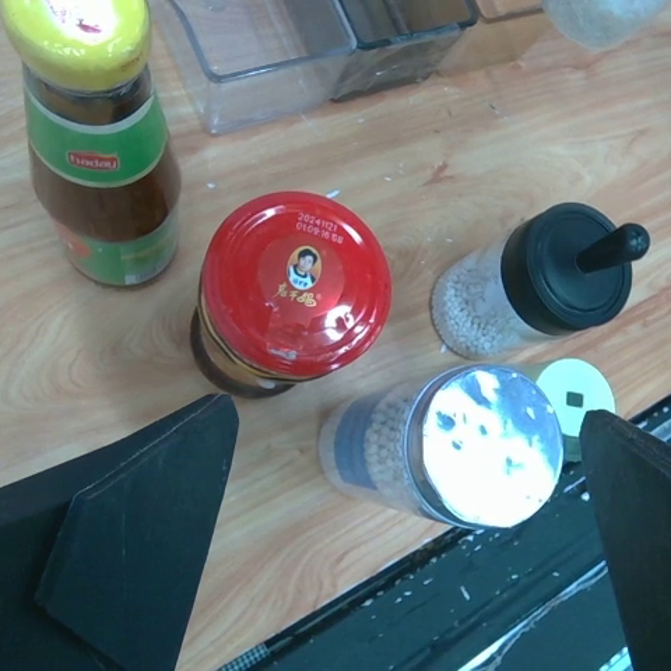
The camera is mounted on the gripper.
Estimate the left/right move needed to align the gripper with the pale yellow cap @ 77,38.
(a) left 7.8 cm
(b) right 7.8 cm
a

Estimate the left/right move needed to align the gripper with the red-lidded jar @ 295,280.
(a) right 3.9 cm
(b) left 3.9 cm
b

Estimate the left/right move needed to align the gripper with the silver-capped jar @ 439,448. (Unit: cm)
right 1.1 cm

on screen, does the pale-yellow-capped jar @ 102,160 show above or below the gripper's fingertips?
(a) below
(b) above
b

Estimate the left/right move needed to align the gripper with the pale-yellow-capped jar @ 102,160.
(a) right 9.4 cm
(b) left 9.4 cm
b

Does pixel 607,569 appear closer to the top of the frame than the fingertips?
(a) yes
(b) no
b

